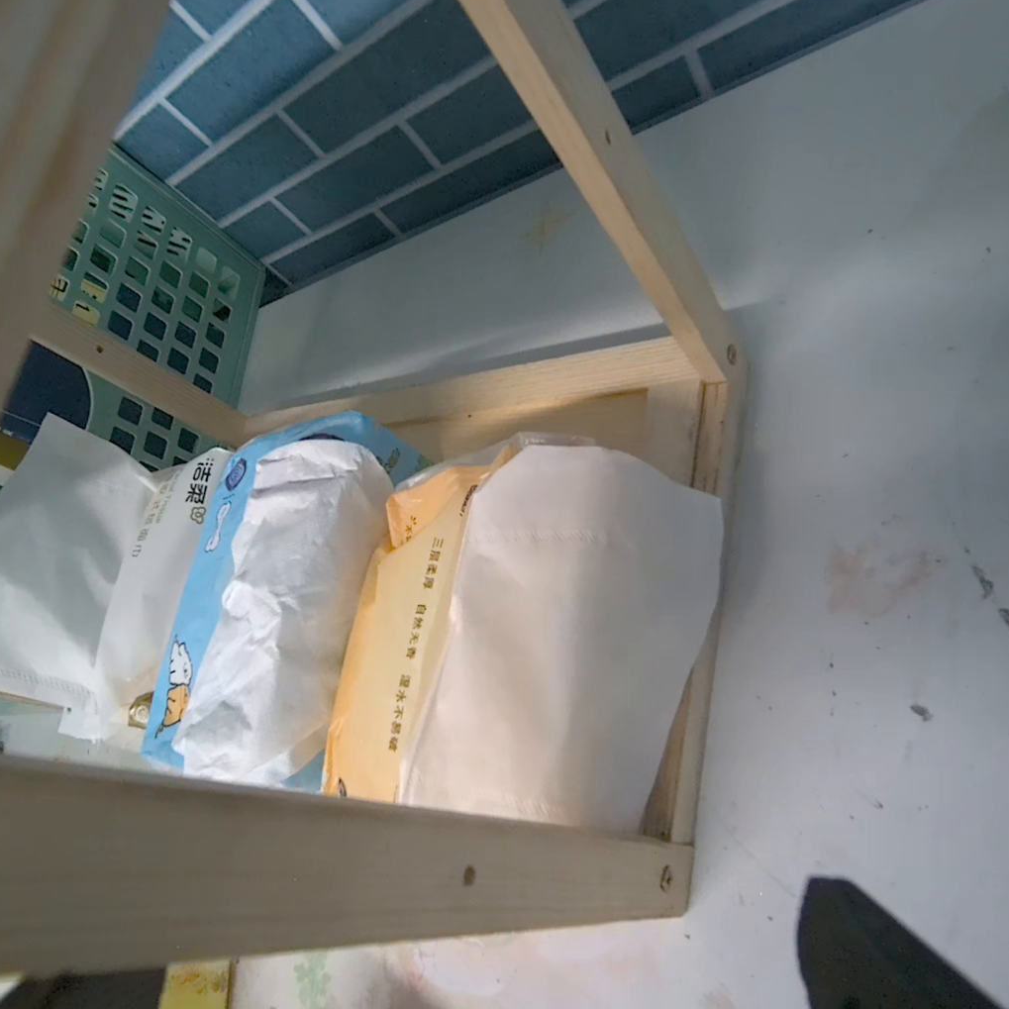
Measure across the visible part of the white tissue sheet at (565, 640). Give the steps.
Actual size ≈ 7.6 cm
Edges: (449, 610), (689, 673)
Size in pixels = √((689 - 449)² + (673 - 610)²) = 248 px
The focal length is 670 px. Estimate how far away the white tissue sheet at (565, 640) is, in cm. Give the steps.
Depth = focal length · actual size / size in pixels = 670 · 7.6 / 248 = 20.5 cm
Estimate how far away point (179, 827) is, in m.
0.082
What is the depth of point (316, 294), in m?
0.480
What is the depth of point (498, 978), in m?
0.237
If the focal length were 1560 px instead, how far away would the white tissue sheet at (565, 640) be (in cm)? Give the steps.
Depth = focal length · actual size / size in pixels = 1560 · 7.6 / 248 = 47.8 cm
